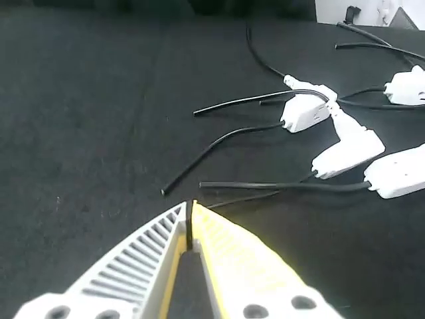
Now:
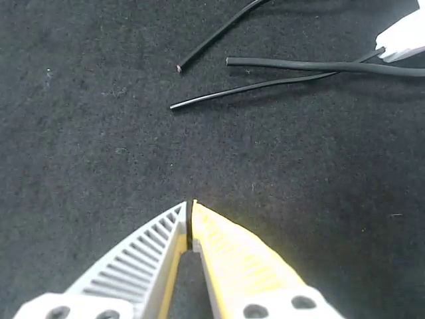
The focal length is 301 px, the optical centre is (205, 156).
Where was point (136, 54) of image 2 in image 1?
[129, 181]
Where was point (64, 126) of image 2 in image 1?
[67, 243]
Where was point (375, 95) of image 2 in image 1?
[315, 207]
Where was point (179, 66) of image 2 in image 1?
[163, 190]
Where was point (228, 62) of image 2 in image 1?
[201, 185]
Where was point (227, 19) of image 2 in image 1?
[199, 153]
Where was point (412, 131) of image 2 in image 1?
[347, 236]
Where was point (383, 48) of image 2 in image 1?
[316, 170]
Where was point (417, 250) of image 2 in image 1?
out of view
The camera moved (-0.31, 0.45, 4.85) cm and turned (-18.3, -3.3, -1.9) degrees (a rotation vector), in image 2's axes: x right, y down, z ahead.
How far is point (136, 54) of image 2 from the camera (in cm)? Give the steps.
In image 1: (129, 181)
Lens distortion: small
Corrected for the turn = (129, 181) rotated by (18.3, 3.3, 1.9) degrees = (146, 81)
Disparity in y = 81 − 54 = 27 px
Pixels from centre = 81 − 156 = -75 px
Depth = (focal length × move down − pixels from centre × move ahead) / disparity = (301 × 0.45 − (-75) × 4.85) / 27 = (135.45 − (-363.75)) / 27 = 499.2 / 27 = 18.5 cm
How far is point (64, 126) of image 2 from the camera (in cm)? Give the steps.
In image 1: (67, 243)
Lens distortion: small
Corrected for the turn = (67, 243) rotated by (18.3, 3.3, 1.9) degrees = (91, 140)
Disparity in x = 91 − 64 = 27 px
Pixels from centre = 91 − 205 = -114 px
Depth = (focal length × move right − pixels from centre × move ahead) / disparity = (301 × (-0.31) − (-114) × 4.85) / 27 = (-93.31 − (-552.9)) / 27 = 459.59 / 27 = 17.0 cm
